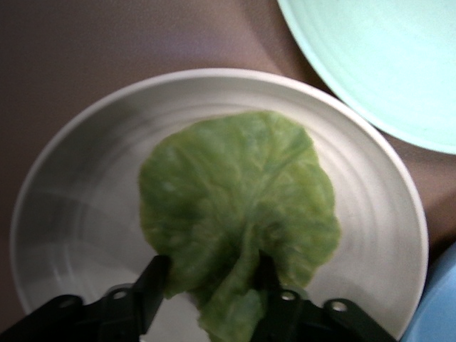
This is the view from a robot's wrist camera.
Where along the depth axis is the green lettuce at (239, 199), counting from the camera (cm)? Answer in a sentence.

I'd estimate 13.4 cm.

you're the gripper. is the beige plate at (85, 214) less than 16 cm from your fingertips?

yes

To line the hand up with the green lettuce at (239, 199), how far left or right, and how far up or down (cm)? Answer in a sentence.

Translate 1.5 cm to the right and 5.2 cm up.

